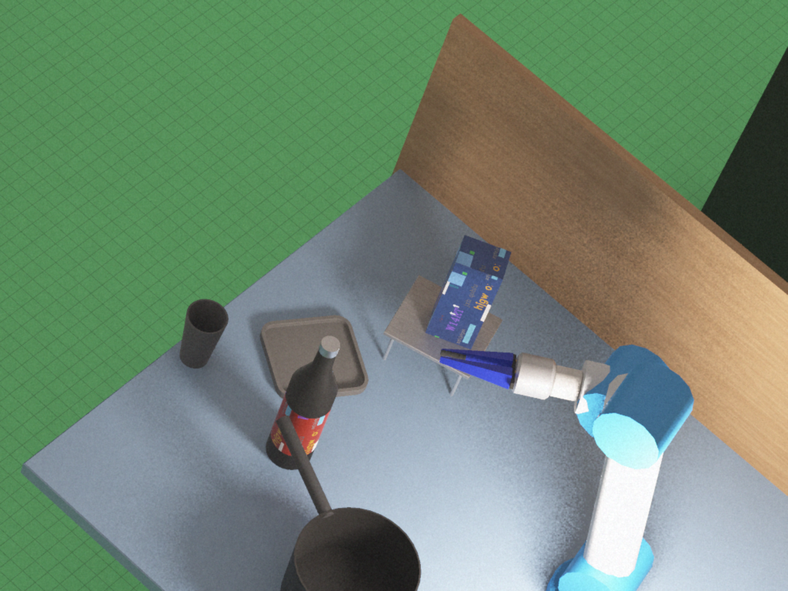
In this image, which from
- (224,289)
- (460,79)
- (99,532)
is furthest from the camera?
(224,289)

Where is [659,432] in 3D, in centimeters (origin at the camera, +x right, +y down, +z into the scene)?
(38.5, 19.9, 456.3)

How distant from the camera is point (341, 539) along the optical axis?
491.8 centimetres

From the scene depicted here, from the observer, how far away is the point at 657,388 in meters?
4.593

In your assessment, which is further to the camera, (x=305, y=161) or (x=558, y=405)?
(x=305, y=161)

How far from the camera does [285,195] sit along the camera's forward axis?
6.329 m

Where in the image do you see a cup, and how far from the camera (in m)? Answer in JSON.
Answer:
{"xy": [202, 332], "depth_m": 4.981}

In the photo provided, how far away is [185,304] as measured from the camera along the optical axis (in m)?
6.110

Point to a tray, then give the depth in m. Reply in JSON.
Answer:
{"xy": [302, 345], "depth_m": 5.152}

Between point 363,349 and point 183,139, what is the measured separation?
129.1cm

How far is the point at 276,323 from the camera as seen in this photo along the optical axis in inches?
202.80

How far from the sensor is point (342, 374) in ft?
16.855

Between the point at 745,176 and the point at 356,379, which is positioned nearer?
the point at 356,379

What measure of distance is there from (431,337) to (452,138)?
0.373 m

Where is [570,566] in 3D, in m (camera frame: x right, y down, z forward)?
(0.275, 0.422, 4.882)

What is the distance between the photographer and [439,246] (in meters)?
5.347

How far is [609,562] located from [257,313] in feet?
2.486

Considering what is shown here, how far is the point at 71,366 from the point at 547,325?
109.3 centimetres

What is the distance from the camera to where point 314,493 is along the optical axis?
484.8 cm
